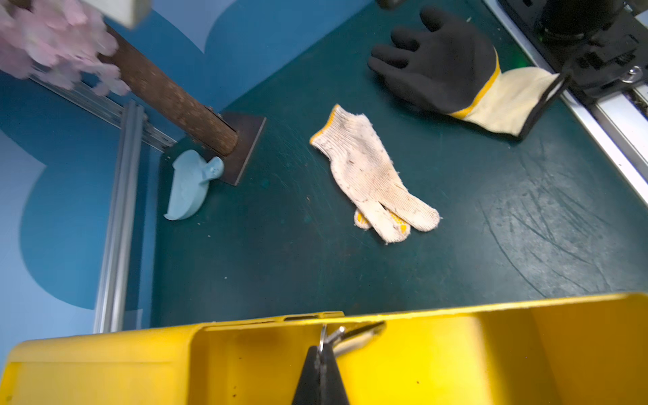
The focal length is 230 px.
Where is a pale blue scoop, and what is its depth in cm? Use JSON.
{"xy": [194, 172], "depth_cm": 46.9}
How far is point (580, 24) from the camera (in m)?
0.249
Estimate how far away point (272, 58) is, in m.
0.468
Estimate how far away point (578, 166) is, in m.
0.233
